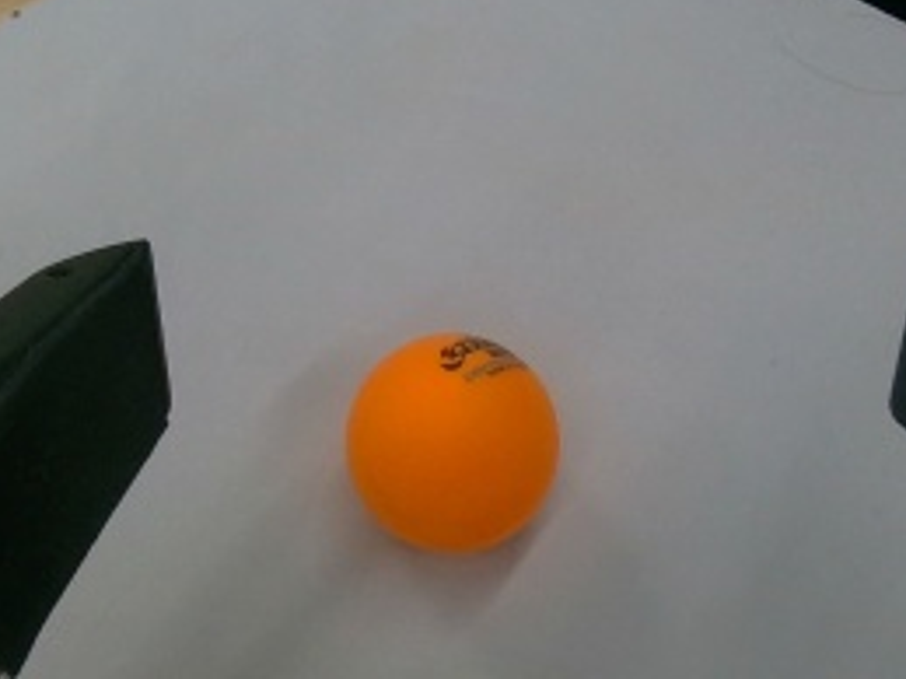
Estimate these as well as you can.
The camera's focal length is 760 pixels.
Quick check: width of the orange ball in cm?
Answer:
3.8 cm
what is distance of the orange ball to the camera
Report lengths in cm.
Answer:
12.9 cm
